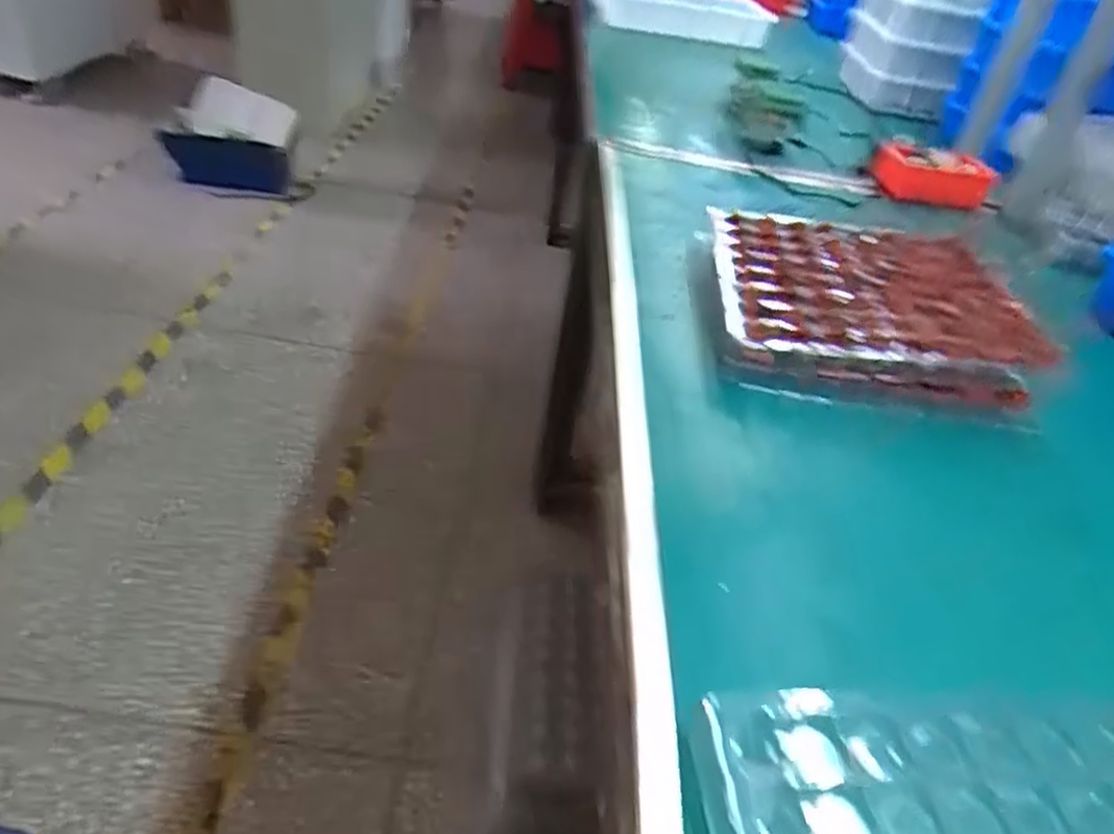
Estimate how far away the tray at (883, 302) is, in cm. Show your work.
Edges: (705, 304), (1061, 353)
Physical size ≈ 34.8 cm
Size in the image = √((1061 − 705)² + (353 − 304)²) = 359 px
Focal length ≈ 760 px
Depth = focal length × physical size / size in the image = 760 × 34.8 / 359 = 73.7 cm
